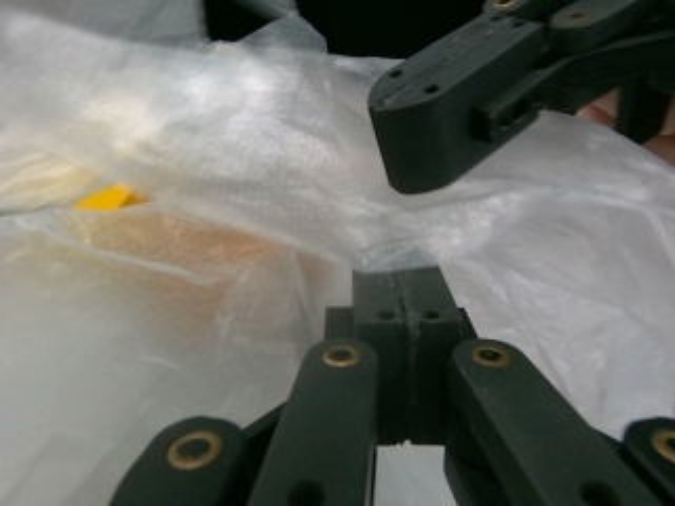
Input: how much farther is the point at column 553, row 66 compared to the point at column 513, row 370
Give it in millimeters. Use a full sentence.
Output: Compared with the point at column 513, row 370, the point at column 553, row 66 is farther from the lens by 46 millimetres.
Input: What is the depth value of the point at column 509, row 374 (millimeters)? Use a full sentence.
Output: In camera coordinates, the point at column 509, row 374 has a depth of 65 millimetres.
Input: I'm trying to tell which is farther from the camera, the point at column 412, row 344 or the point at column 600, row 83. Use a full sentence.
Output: Comparing how far the point at column 412, row 344 and the point at column 600, row 83 are from the camera, the farther is the point at column 600, row 83.
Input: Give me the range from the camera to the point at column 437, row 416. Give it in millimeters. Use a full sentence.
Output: The camera sees the point at column 437, row 416 at a depth of 78 millimetres.
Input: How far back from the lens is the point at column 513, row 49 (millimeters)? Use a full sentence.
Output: Looking through the camera, the point at column 513, row 49 is about 110 millimetres away.
